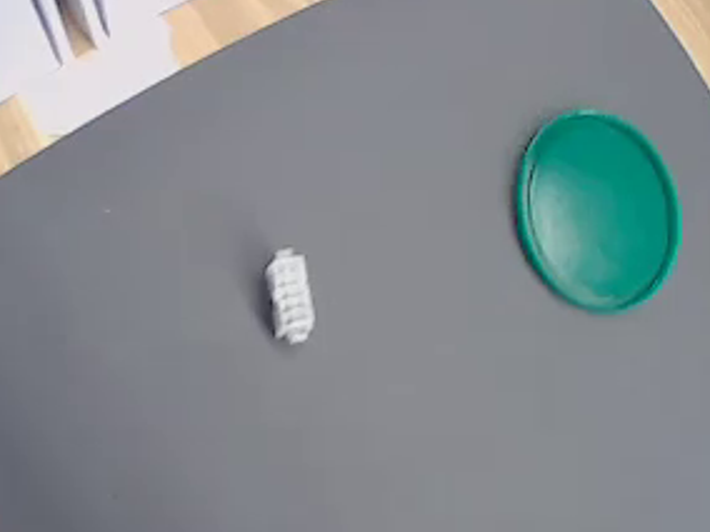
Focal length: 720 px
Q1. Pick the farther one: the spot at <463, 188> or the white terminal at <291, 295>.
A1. The spot at <463, 188>

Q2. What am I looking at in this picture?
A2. A small ridged white piece and a round green lid-like disc with a raised rim sit on a grey surface, with light wood and some white material showing past its edge.

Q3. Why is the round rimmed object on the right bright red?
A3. It isn't red; the round rimmed object on the right is green.

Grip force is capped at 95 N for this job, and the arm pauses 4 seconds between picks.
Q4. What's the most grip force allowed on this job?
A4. The grip force is capped at 95 N.

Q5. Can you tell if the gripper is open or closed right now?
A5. No, the gripper's fingers can't be clearly made out in this view, so I can't tell.

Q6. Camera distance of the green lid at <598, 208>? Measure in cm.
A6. Approx. 28.0 centimetres

